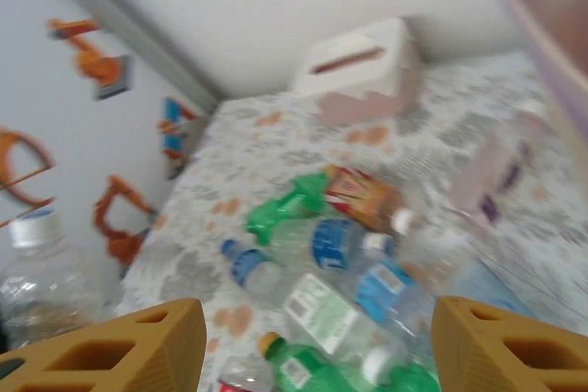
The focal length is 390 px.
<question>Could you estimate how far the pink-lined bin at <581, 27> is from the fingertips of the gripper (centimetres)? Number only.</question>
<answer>26.1</answer>
